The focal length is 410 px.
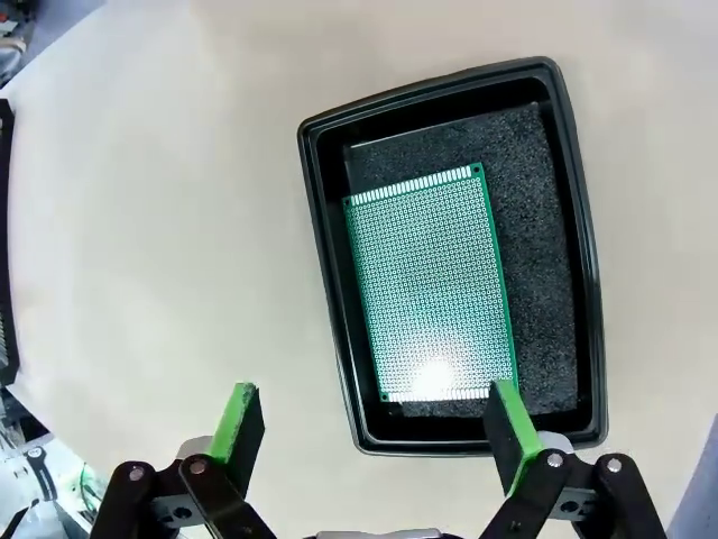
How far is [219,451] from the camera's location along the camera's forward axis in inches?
3.83

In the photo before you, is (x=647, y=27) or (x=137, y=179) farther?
(x=137, y=179)

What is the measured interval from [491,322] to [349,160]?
0.119m

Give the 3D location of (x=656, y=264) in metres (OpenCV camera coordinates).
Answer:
(0.153, -0.008, 0.169)

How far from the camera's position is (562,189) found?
17.4cm

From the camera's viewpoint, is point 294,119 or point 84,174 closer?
point 294,119

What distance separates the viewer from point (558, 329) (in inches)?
7.33

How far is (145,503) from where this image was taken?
7.8 centimetres

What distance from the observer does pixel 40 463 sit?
610mm

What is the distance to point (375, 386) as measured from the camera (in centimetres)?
23.1

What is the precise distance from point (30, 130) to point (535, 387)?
0.670 m

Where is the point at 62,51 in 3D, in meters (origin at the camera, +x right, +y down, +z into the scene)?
(-0.403, -0.308, 0.370)

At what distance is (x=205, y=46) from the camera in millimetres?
263

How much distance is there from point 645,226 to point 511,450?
14.5 cm

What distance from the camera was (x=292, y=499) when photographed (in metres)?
0.282

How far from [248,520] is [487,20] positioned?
0.801ft

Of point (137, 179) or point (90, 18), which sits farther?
point (90, 18)

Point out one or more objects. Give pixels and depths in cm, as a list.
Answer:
- shallow black tray (320, 147): 21.1 cm
- green PCB (436, 286): 21.0 cm
